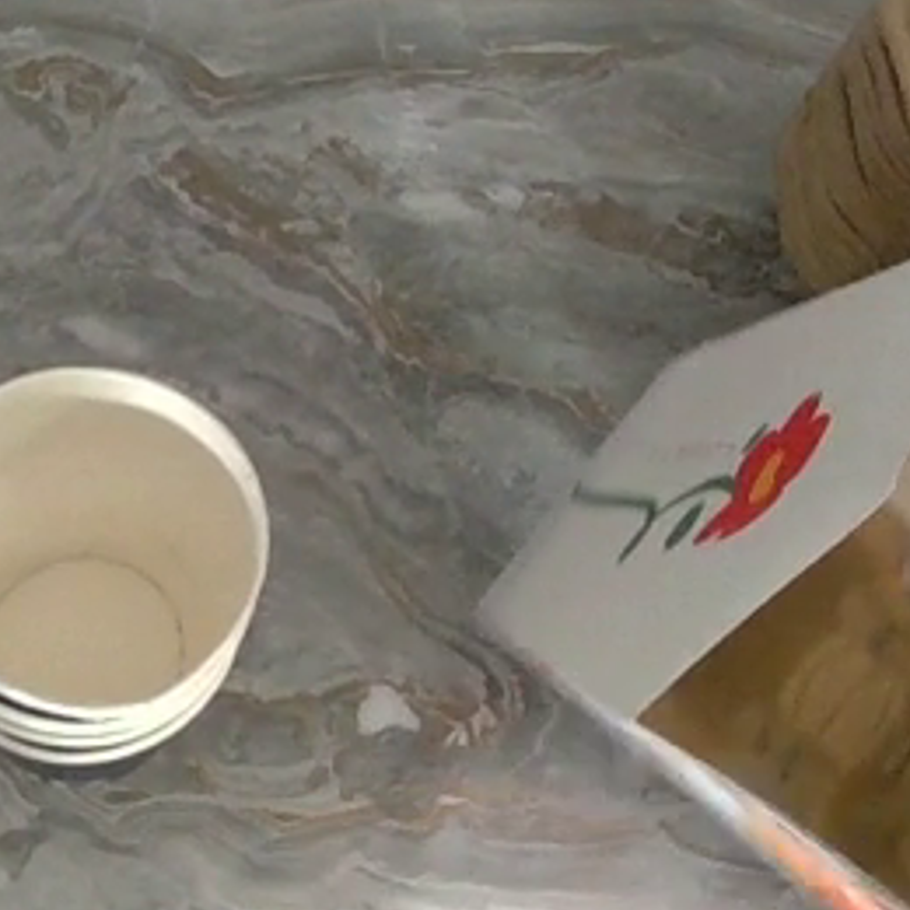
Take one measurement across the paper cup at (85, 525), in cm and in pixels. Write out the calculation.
Real size ≈ 9.3 cm
Opposite edges: (85, 369), (85, 740)
Apparent size = 740 - 369 = 371 px
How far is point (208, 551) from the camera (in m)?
0.389
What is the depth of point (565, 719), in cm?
49.8
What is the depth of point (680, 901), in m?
0.475
